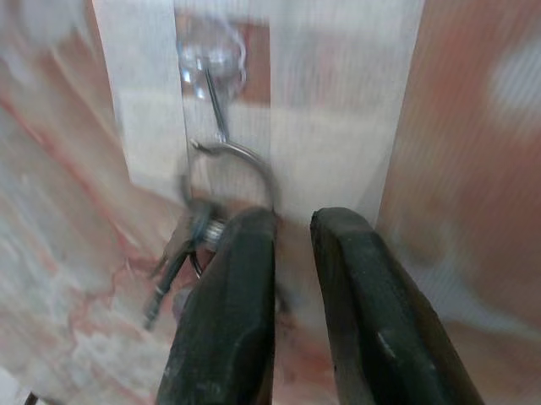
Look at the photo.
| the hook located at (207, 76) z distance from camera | 0.111 m. |
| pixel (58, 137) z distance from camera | 0.168 m. |
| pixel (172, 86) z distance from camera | 0.119 m. |
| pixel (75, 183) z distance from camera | 0.182 m. |
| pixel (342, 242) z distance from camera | 0.078 m. |
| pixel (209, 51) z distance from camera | 0.106 m. |
